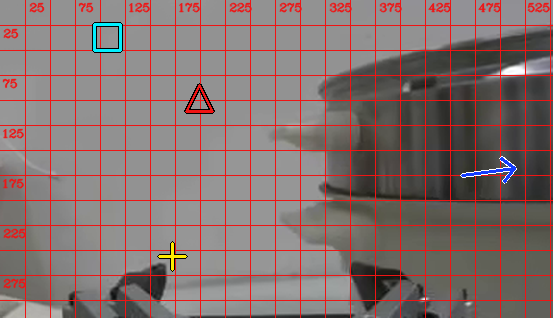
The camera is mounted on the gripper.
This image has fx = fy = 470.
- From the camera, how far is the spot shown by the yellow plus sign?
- about 68.2 cm
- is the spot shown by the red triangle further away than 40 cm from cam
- yes
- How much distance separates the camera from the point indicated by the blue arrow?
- about 21.9 cm
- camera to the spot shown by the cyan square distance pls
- about 66.8 cm
